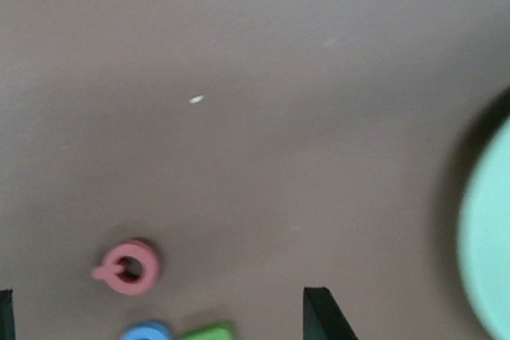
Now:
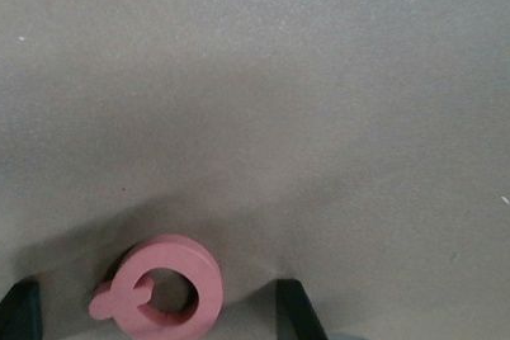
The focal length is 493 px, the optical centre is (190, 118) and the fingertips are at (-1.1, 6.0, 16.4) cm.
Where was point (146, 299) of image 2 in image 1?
[119, 270]
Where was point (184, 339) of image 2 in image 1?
[139, 290]
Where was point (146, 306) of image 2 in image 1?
[119, 273]
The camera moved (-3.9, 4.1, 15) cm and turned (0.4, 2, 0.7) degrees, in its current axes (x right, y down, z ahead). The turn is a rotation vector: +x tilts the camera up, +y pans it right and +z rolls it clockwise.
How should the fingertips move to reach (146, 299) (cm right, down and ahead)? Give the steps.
Match in image 1: (119, 270)
Lens distortion: small
With the camera's turn undone = (119, 270) rotated by (-0.4, -2, -0.7) degrees = (103, 276)
Disparity in x = 103 - 146 = -43 px
Pixels from centre = 103 - 190 = -87 px
Depth = (focal length * move right - pixels from centre * move ahead) / disparity = (493 * (-3.9) - (-87) * 15) / (-43) = (-1922.7 - (-1305)) / (-43) = -617.7 / (-43) = 14.4 cm
Right of the camera = (x - centre x) * depth / focal length = (146 - 190) * 14.4 / 493 = -1.3 cm
Down from the camera = (y - centre y) * depth / focal length = (299 - 118) * 14.4 / 493 = 5.3 cm
From the fingertips = (right, down, depth) - fingertips = (-1.3, 5.3, 14.4) - (-1.1, 6.0, 16.4) = (-0.2, -0.7, -2.0) cm
Between the fingers? yes
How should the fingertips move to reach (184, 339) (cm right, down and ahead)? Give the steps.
Match in image 1: (139, 290)
Lens distortion: small
With the camera's turn undone = (139, 290) rotated by (-0.4, -2, -0.7) degrees = (124, 295)
Disparity in x = 124 - 184 = -60 px
Pixels from centre = 124 - 190 = -66 px
Depth = (focal length * move right - pixels from centre * move ahead) / disparity = (493 * (-3.9) - (-66) * 15) / (-60) = (-1922.7 - (-990)) / (-60) = -932.7 / (-60) = 15.5 cm
Right of the camera = (x - centre x) * depth / focal length = (184 - 190) * 15.5 / 493 = -0.2 cm
Down from the camera = (y - centre y) * depth / focal length = (339 - 118) * 15.5 / 493 = 6.9 cm
From the fingertips = (right, down, depth) - fingertips = (-0.2, 6.9, 15.5) - (-1.1, 6.0, 16.4) = (0.9, 0.9, -0.9) cm
Between the fingers? yes
